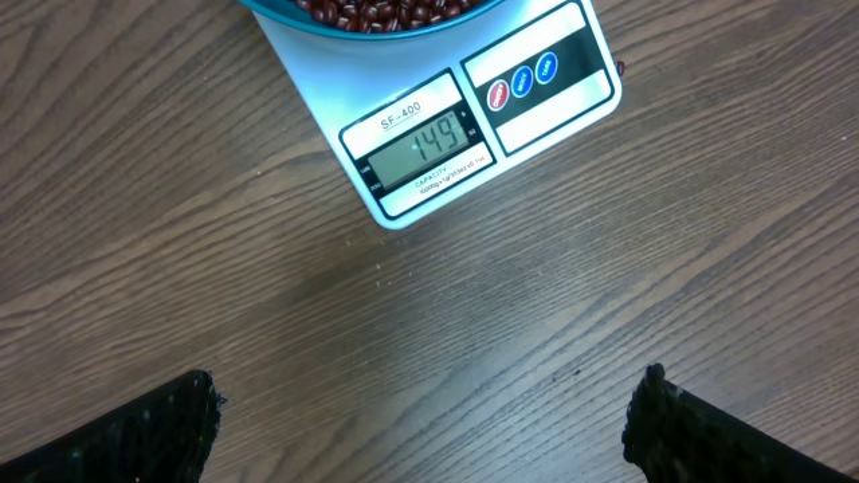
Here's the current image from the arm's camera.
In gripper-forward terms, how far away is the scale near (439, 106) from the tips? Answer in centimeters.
about 16.7 cm
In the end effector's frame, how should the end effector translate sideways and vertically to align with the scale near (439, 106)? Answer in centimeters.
right by 0.4 cm, up by 3.6 cm
